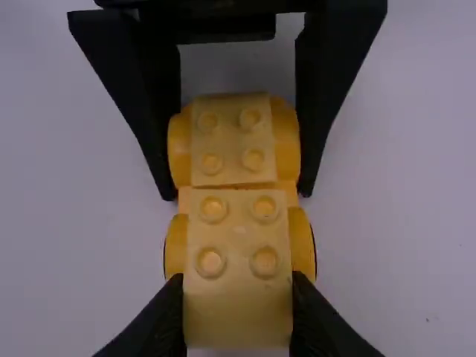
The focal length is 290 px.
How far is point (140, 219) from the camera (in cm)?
14.6
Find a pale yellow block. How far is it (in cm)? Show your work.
Location: (239, 277)
Opposite edges: (185, 268), (291, 268)
Span in pixels = 291 - 185 = 106 px
Physical span ≈ 3.2 cm
Distance from the camera = focal length × physical span / span in pixels = 290 × 3.2 / 106 = 8.8 cm
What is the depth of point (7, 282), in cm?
14.0
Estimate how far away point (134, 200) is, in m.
0.149
